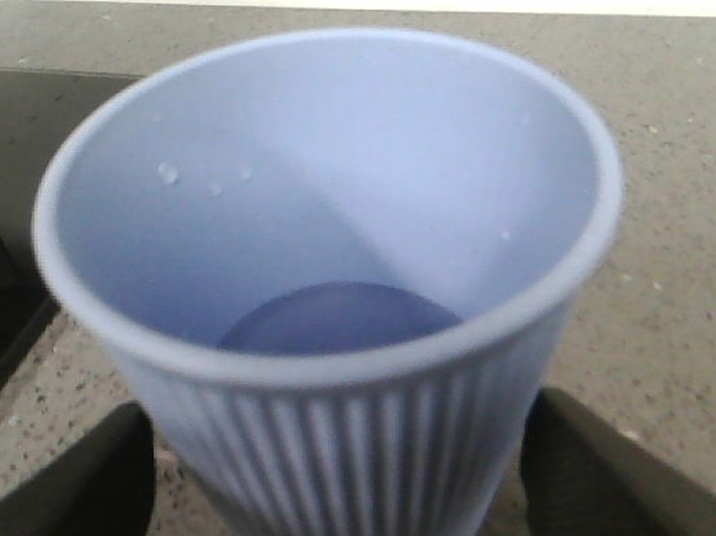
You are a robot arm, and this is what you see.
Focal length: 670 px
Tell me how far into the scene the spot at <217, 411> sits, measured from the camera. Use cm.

Roughly 7.2 cm.

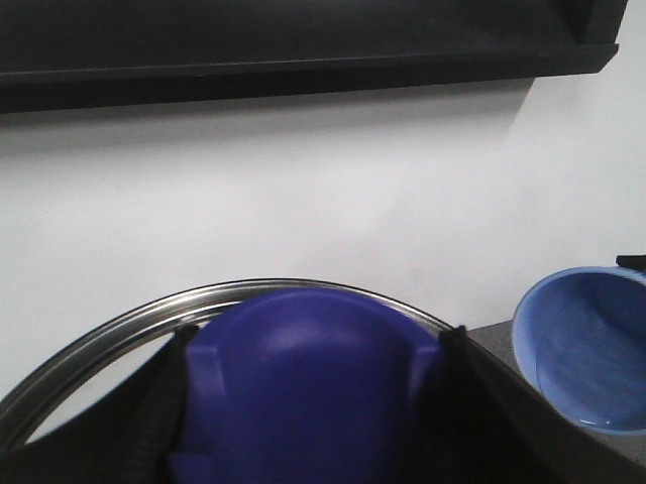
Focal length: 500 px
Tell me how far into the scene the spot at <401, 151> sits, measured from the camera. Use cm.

Roughly 44.0 cm.

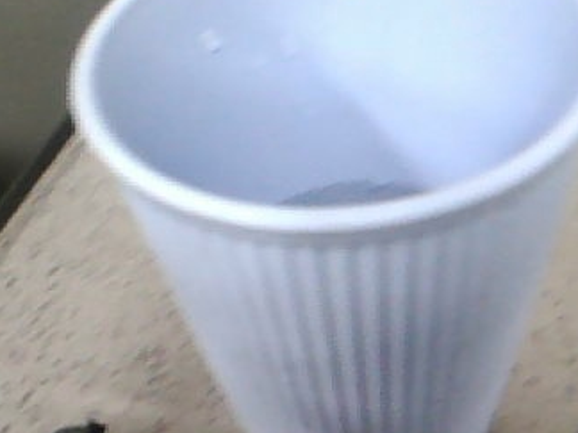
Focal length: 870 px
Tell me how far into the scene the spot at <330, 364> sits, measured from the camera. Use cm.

Roughly 13.5 cm.

